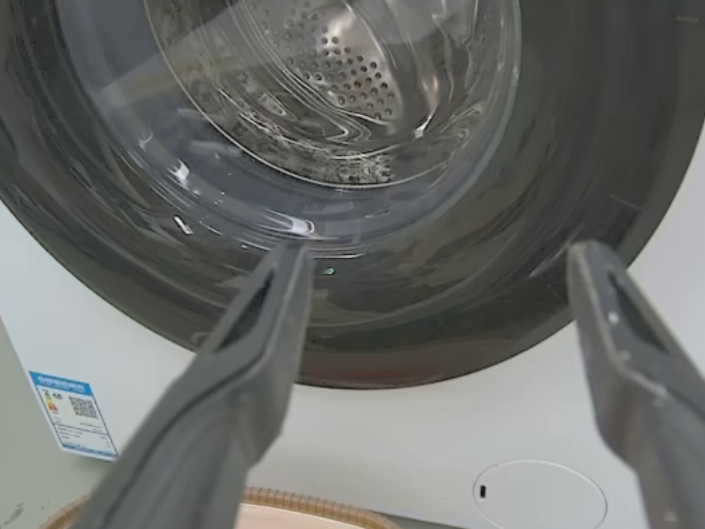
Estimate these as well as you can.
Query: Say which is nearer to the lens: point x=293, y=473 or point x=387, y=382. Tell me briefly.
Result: Comparing how far point x=293, y=473 and point x=387, y=382 are from the camera, the nearer is point x=387, y=382.
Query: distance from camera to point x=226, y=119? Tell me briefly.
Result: Looking through the camera, point x=226, y=119 is about 19.2 in away.
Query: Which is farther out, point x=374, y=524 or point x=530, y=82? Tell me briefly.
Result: Between point x=530, y=82 and point x=374, y=524, the one that lies farther from the camera is point x=374, y=524.
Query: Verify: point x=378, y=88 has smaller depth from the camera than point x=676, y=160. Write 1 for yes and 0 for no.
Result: 0
